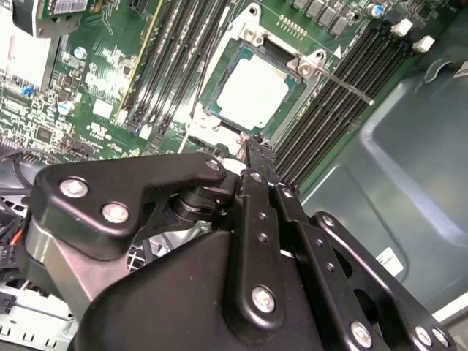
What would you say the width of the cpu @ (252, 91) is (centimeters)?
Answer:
Approx. 4.3 centimeters
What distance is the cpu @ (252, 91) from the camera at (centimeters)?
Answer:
Approx. 21.0 centimeters
